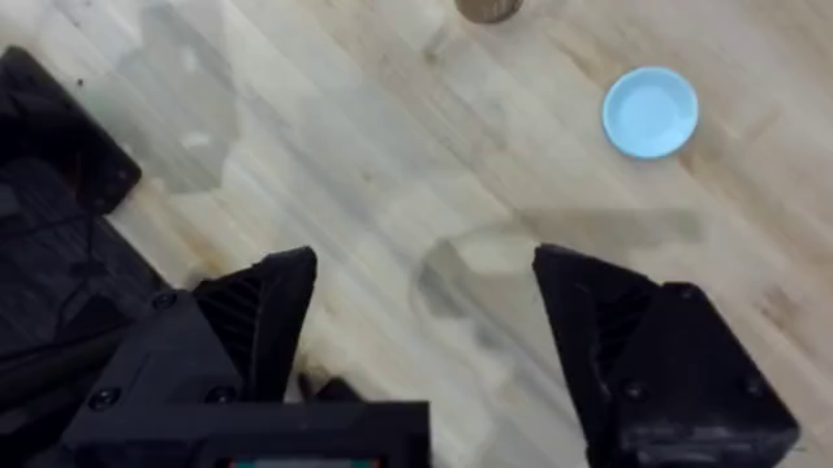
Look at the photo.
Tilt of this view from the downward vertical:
11°
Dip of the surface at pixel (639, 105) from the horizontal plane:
1°
